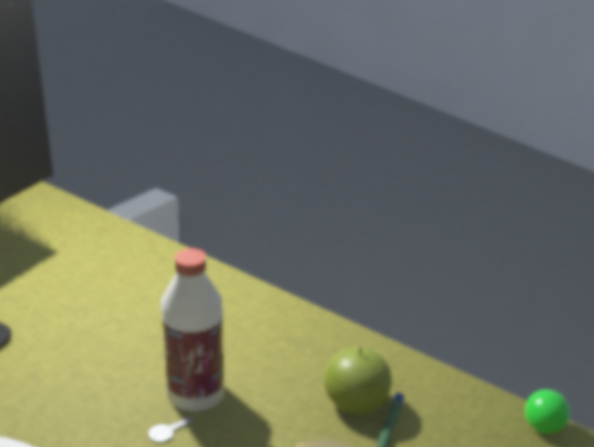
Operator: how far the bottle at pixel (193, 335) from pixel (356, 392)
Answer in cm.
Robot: 17.0 cm.
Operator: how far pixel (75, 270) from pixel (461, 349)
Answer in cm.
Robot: 163.7 cm.
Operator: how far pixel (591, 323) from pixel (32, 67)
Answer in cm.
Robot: 208.9 cm.
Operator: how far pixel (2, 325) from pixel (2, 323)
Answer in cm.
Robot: 0.4 cm.
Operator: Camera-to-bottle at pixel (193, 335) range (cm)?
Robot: 88.3 cm.
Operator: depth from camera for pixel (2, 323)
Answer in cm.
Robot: 103.7 cm.
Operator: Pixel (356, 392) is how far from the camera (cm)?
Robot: 89.3 cm.
